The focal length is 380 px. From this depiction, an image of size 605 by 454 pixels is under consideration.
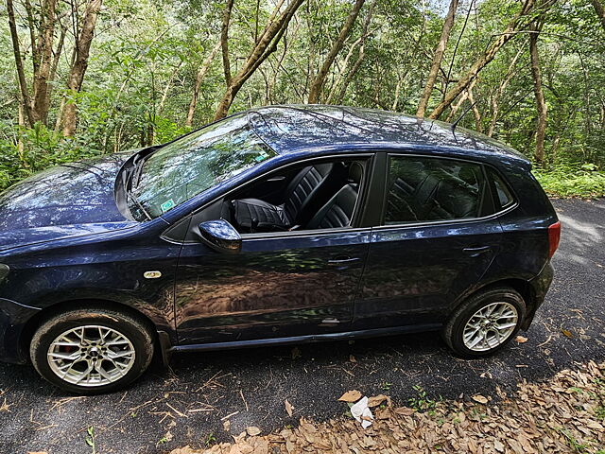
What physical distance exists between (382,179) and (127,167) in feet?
6.56

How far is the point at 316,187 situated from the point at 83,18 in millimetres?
7375

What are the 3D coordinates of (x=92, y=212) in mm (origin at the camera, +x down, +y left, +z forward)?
(-90, 1285, 2322)

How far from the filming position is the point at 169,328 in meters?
2.39

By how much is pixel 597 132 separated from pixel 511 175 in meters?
13.3

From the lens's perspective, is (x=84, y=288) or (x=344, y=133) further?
(x=344, y=133)

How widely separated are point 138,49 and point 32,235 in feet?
14.8

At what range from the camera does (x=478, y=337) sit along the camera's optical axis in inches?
120

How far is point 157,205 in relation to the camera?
2348 millimetres

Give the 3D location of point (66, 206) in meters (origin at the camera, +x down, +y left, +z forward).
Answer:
(-0.13, 1.49, 2.40)

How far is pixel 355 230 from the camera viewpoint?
2.44 m

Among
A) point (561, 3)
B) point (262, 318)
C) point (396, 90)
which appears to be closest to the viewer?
point (262, 318)

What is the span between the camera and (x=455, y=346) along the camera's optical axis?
120 inches

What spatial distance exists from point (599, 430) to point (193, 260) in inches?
116

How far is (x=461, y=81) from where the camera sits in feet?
26.1

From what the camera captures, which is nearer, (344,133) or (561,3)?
(344,133)

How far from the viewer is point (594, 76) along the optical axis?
1262cm

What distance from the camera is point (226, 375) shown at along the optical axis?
268 cm

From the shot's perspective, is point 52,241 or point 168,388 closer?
point 52,241

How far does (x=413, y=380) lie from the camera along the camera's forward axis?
2.83 metres

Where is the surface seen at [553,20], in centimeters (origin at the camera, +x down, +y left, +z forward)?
(-450, -546, 827)

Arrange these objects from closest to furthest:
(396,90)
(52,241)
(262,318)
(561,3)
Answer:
(52,241)
(262,318)
(561,3)
(396,90)

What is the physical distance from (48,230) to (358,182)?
1905 millimetres
